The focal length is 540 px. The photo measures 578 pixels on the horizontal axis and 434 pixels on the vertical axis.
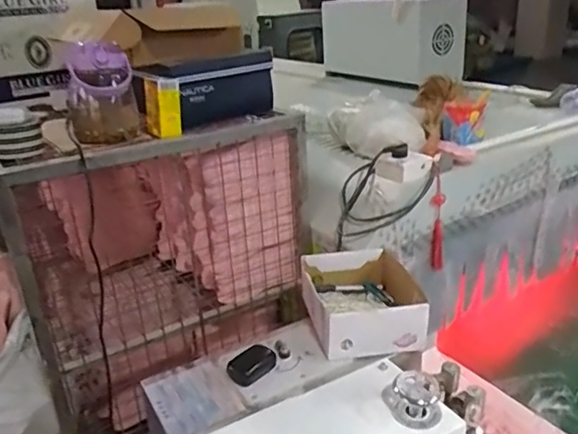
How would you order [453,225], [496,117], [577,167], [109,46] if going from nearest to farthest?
[109,46], [453,225], [577,167], [496,117]

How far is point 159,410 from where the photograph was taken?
814 mm

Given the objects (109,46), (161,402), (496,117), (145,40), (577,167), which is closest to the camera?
(161,402)

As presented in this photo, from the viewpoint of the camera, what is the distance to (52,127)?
109.5 centimetres

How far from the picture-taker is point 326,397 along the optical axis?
78.8cm

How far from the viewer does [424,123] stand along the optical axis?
1.385m

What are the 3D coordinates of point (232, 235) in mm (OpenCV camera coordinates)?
(-121, 40, 1148)

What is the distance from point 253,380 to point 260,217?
41.2 cm

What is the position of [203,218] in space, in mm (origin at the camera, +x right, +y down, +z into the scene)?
(-185, 4, 1174)

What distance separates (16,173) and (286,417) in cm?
55.7

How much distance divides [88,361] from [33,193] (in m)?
0.451

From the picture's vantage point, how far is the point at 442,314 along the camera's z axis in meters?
1.304

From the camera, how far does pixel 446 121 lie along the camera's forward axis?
128.8 centimetres

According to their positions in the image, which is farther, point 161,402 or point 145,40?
point 145,40

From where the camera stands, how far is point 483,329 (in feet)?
5.928

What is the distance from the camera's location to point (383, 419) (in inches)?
29.95

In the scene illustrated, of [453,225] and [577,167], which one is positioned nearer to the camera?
[453,225]

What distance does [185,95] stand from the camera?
1.048 meters

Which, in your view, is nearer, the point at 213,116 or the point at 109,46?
the point at 109,46

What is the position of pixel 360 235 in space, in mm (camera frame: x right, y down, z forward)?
(152, 39, 1142)

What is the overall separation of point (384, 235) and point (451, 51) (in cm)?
124.3

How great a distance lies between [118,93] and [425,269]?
749 millimetres

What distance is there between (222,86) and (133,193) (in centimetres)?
36.5
